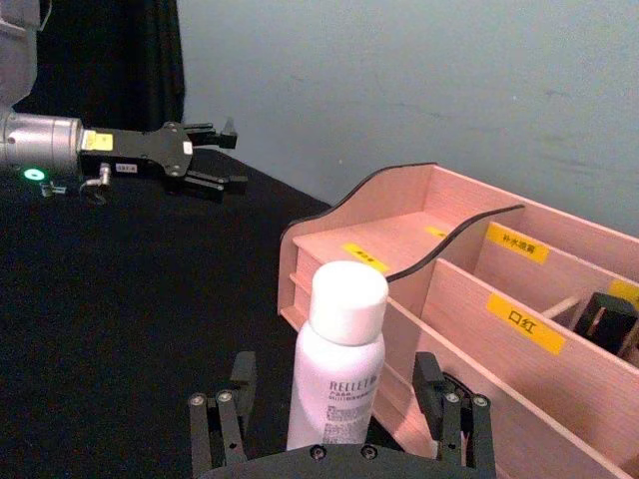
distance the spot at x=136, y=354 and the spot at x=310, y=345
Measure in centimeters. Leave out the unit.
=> 20.2
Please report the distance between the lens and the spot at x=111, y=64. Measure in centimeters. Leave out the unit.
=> 85.3
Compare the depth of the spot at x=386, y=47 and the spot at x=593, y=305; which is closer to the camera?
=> spot at x=593, y=305
